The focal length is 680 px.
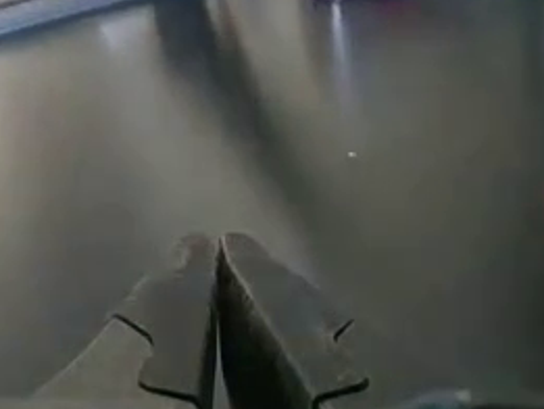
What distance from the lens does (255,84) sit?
45.5 cm

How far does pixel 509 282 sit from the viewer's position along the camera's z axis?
0.963 feet

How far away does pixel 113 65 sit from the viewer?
52.0cm

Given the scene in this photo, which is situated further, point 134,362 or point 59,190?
point 59,190

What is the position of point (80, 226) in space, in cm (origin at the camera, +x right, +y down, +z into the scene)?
(-10.7, 1.2, 36.8)

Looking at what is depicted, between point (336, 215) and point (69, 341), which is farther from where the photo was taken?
point (336, 215)

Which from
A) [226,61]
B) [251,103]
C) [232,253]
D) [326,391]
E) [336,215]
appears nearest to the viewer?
[326,391]

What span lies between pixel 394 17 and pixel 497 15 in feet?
0.218

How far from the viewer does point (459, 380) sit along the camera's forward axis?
0.262 m

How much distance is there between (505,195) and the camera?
33.5 centimetres

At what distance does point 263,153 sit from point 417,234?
108 millimetres

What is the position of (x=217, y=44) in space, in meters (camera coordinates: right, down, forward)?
(-0.043, -0.123, 0.515)

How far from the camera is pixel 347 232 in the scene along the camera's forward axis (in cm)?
33.1

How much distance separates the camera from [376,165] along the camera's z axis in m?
0.367

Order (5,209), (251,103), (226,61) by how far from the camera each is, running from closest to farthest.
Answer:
(5,209) → (251,103) → (226,61)

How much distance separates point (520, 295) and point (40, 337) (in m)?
0.206

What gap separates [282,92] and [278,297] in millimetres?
369

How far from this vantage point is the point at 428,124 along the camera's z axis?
38.8 centimetres

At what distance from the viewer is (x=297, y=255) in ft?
1.065

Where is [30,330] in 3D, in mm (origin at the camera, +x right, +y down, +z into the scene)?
(-115, 60, 312)

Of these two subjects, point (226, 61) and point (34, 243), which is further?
point (226, 61)

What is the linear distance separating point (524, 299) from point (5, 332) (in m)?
0.227

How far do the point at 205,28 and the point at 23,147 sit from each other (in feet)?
0.603
